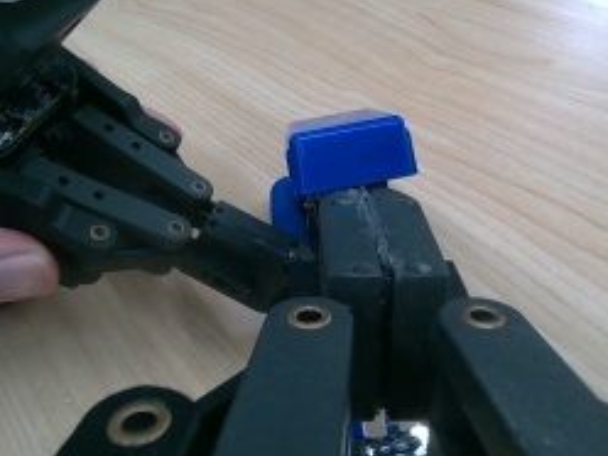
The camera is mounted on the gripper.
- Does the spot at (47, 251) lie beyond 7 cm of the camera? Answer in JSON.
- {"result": true}
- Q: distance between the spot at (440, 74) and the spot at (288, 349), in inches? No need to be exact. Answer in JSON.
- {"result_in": 10}
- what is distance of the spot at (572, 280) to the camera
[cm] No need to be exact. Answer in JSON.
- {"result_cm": 19}
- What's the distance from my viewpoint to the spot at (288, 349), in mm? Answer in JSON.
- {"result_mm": 64}
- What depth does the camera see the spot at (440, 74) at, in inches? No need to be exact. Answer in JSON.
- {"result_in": 12}
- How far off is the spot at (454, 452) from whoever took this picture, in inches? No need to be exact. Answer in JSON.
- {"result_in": 3}
